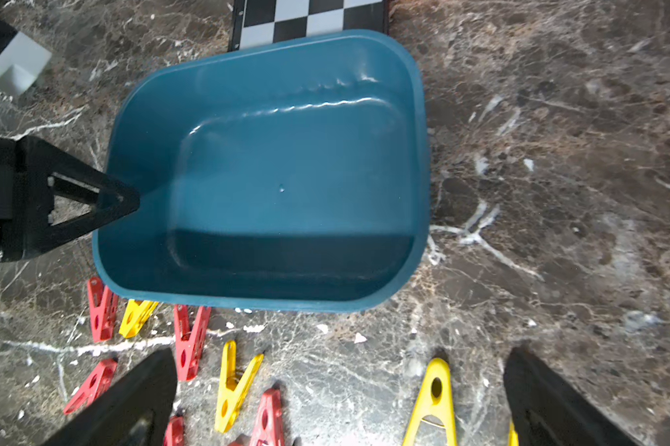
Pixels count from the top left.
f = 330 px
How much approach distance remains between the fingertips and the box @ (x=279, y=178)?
19 cm
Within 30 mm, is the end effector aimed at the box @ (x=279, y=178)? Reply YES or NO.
NO
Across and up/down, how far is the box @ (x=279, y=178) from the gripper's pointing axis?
5 cm to the left; 4 cm down
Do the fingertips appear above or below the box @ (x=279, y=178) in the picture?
below
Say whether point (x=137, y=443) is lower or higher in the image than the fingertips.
lower
